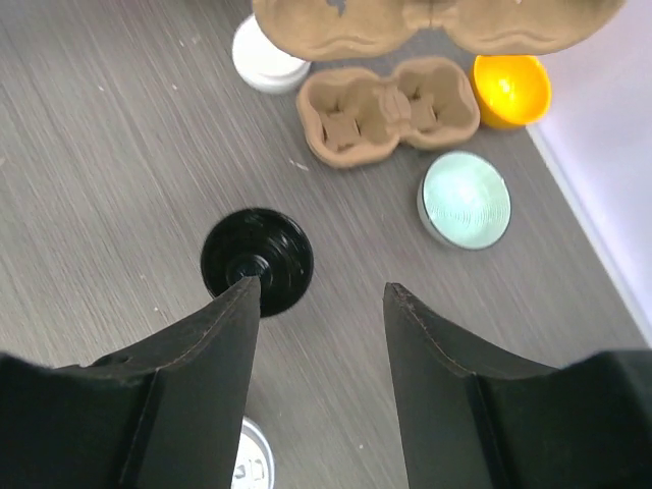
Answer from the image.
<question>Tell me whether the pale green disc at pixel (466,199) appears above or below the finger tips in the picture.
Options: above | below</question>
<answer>above</answer>
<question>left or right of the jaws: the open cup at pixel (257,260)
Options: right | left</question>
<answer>left</answer>
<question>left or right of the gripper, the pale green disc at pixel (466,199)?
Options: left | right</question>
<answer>right</answer>
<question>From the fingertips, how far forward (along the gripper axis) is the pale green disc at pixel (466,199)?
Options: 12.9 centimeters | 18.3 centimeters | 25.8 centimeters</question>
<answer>25.8 centimeters</answer>
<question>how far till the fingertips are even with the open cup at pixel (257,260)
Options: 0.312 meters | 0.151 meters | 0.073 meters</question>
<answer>0.151 meters</answer>
